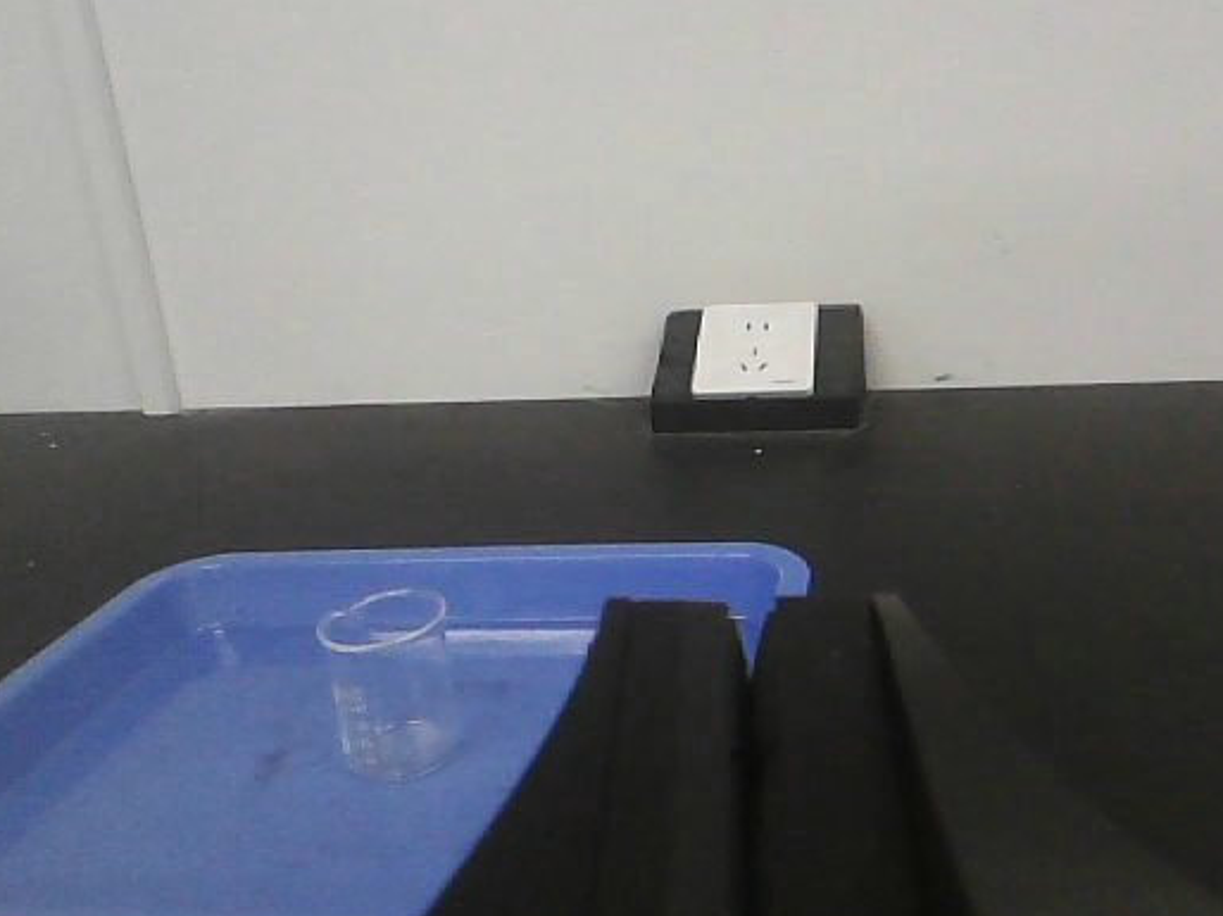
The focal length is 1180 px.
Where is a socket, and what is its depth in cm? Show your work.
Location: (757, 350)
Endpoints: (698, 350), (814, 350)
Size in pixels = 814 − 698 = 116 px
Physical size ≈ 8.4 cm
Depth = focal length × physical size / size in pixels = 1180 × 8.4 / 116 = 85.4 cm
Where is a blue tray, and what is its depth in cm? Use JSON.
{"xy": [182, 822], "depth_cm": 43.4}
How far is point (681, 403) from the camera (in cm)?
81.6
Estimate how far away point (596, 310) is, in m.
0.901
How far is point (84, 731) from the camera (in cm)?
49.6
